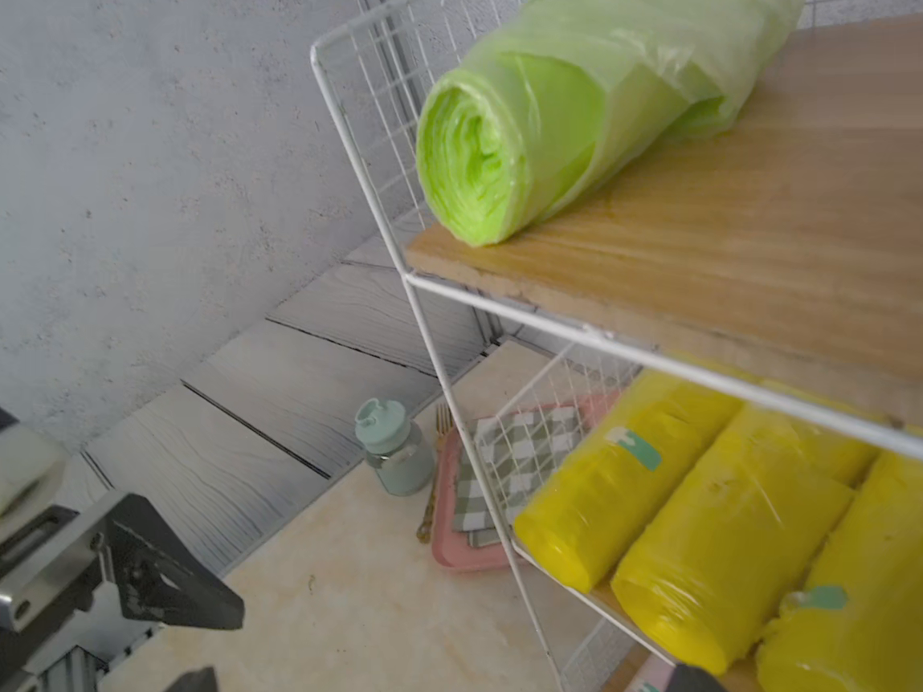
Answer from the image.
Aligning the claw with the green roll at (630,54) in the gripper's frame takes 49 millimeters to the right and 95 millimeters up.
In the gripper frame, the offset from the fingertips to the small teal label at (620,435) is 82 millimeters to the right, 55 millimeters down and 160 millimeters forward.
